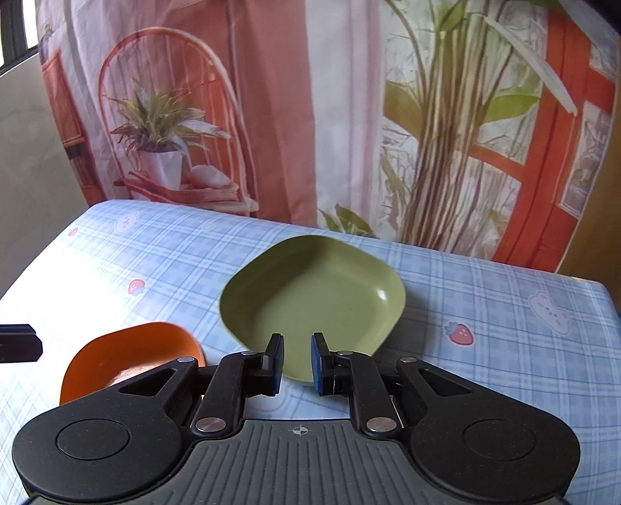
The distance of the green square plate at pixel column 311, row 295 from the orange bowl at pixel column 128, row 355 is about 19.2 cm.
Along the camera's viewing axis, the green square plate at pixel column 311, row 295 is 29.4 cm out.
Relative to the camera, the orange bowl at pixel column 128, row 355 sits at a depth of 23.3 cm.
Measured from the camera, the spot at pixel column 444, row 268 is 31.0 cm away.
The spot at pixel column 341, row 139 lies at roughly 36.7 cm from the camera.
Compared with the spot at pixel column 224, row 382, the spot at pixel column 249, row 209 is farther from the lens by 45.3 cm.
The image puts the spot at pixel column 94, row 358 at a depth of 21.8 cm.
